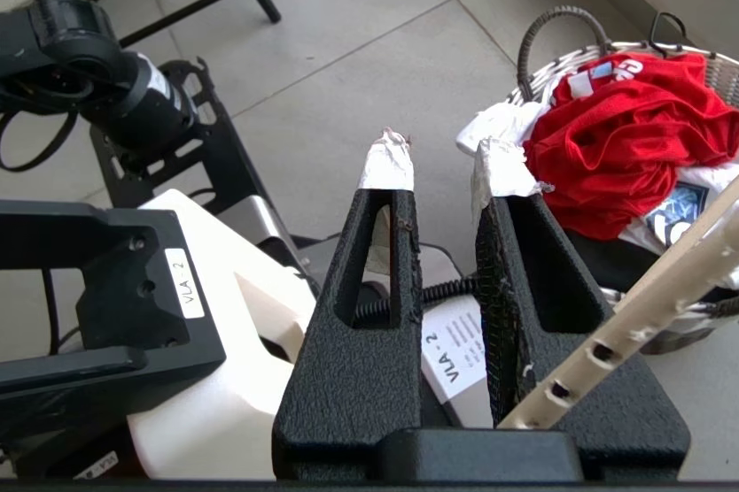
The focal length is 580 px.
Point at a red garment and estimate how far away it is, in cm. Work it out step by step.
Location: (633, 124)
Opposite edges: (551, 184), (703, 80)
Size in the image = √((703 − 551)² + (184 − 80)²) = 184 px
Real size ≈ 18.2 cm
Depth = focal length × real size ÷ size in the image = 580 × 18.2 ÷ 184 = 57.4 cm
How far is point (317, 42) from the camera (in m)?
1.302
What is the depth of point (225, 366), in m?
0.294
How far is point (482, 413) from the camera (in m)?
0.642
